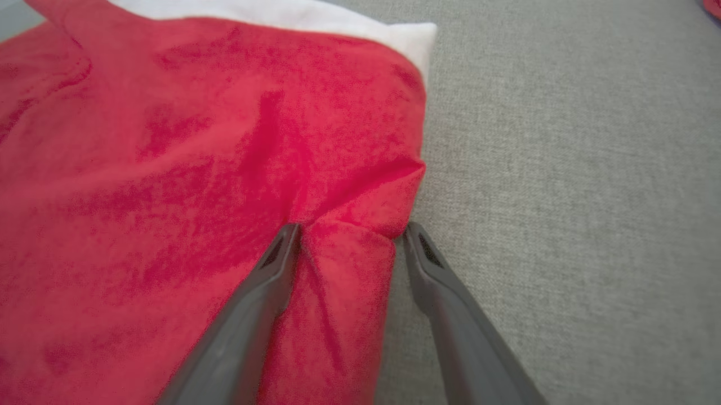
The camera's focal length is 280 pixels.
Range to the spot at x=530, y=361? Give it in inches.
The depth is 3.3 inches.

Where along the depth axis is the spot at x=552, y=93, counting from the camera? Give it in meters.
Estimated at 0.127 meters.

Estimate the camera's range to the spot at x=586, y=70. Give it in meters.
About 0.133 meters.

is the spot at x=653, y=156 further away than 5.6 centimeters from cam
Yes.

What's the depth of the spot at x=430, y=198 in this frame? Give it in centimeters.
Close to 11.0 centimeters.

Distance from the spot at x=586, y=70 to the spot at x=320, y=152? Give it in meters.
It's about 0.141 meters.

